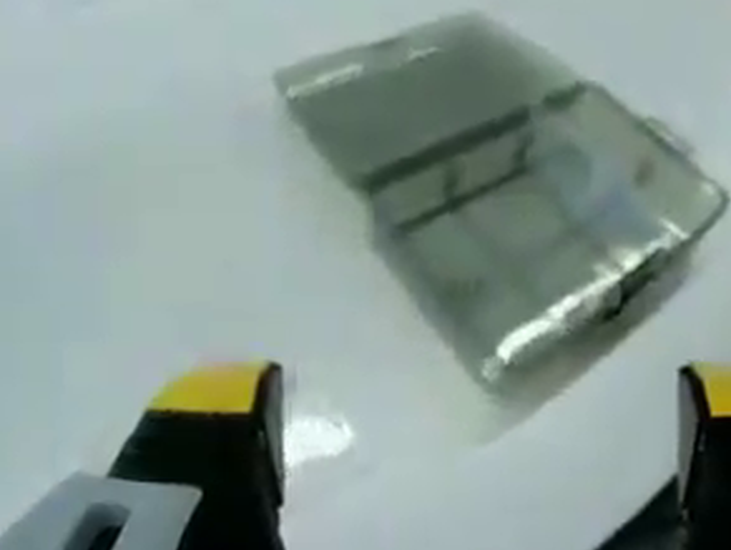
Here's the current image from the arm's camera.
Question: Straight-line distance, the surface at x=64, y=310 to the surface at x=290, y=89?
[1] 19 cm
[2] 9 cm
Answer: 1

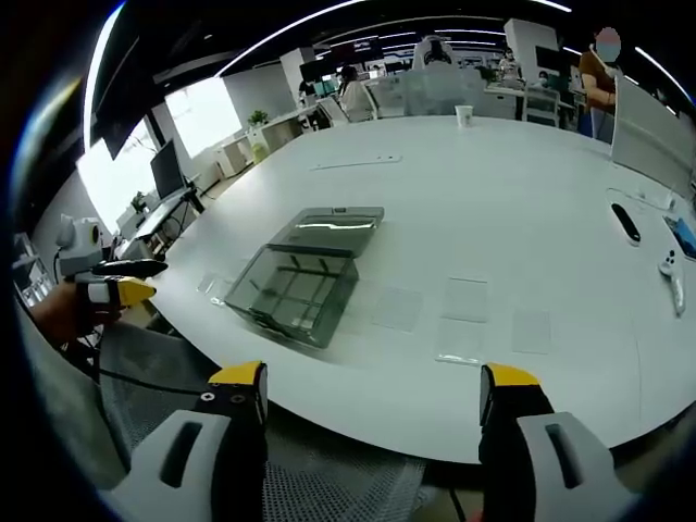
Question: Straight-line distance, the surface at x=469, y=440 to the surface at x=457, y=412?
[1] 1 cm
[2] 3 cm
[3] 5 cm
[4] 2 cm
Answer: 2

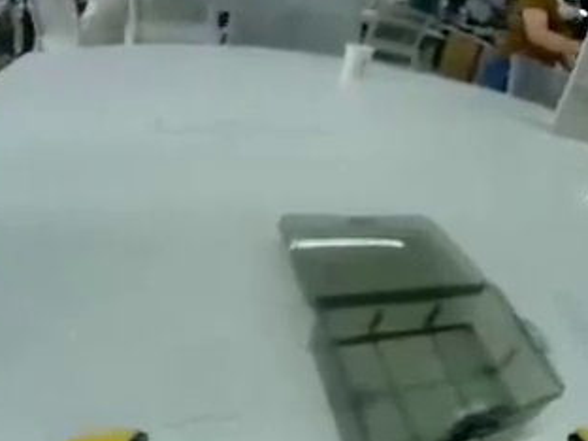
Question: Straight-line distance, the surface at x=353, y=21 to the surface at x=334, y=330?
[1] 222 cm
[2] 391 cm
[3] 127 cm
Answer: 3

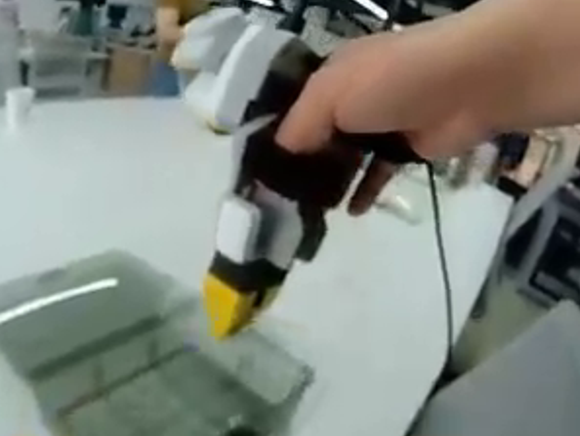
Question: Straight-line distance, the surface at x=92, y=2 to the surface at x=73, y=102?
[1] 285 cm
[2] 138 cm
Answer: 1

